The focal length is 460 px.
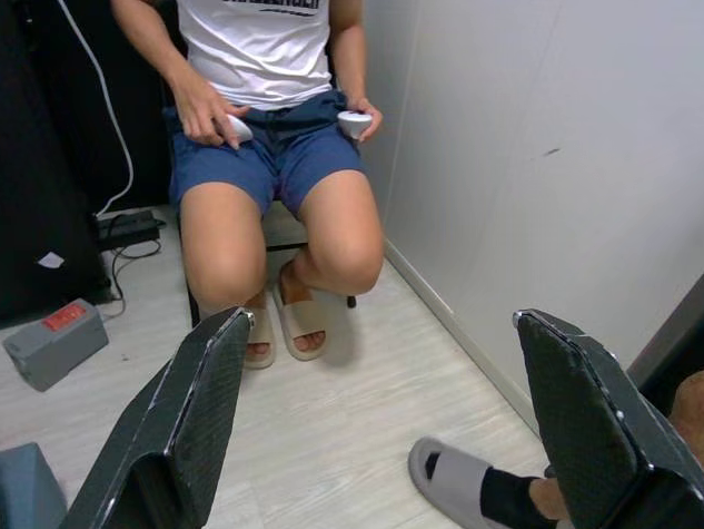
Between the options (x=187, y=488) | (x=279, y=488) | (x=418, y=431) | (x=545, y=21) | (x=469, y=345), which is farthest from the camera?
(x=469, y=345)

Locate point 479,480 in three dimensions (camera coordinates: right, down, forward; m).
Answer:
(0.234, 0.396, 0.822)

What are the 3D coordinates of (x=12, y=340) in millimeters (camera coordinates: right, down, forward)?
(-682, 152, 908)

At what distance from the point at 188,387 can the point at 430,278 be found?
116.0 centimetres

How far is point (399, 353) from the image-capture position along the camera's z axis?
114.6 centimetres

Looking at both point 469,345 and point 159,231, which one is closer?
point 469,345

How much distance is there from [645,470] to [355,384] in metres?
1.029

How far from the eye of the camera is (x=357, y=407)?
1015 mm

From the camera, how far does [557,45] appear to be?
2.474 ft

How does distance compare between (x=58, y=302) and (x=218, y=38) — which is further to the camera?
(x=58, y=302)

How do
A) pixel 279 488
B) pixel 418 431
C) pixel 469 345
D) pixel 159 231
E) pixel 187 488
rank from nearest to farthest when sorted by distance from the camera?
pixel 187 488 → pixel 279 488 → pixel 418 431 → pixel 469 345 → pixel 159 231

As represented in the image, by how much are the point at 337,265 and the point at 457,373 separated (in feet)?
1.672

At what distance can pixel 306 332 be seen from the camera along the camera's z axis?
1096 millimetres

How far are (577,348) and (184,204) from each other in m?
0.785

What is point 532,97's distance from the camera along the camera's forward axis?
82.1 centimetres

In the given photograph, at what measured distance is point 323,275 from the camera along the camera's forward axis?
843 millimetres

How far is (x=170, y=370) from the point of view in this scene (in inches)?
3.28

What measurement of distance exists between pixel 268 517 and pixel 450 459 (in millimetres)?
360

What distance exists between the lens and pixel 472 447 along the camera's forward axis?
970 mm

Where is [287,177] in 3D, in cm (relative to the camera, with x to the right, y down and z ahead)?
(-12.8, -17.1, 89.4)

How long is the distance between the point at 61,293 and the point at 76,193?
0.854 ft

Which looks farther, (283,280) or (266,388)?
(283,280)

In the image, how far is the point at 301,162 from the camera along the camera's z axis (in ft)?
2.892
